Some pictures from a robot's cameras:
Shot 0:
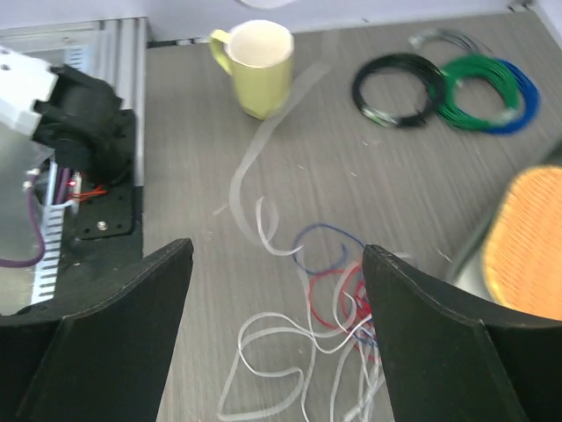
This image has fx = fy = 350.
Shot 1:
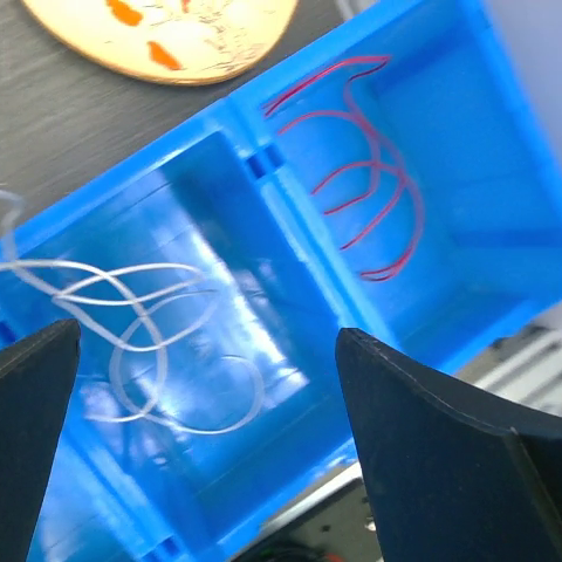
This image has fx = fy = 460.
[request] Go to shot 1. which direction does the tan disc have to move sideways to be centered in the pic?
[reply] right
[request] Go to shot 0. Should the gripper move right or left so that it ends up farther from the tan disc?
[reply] left
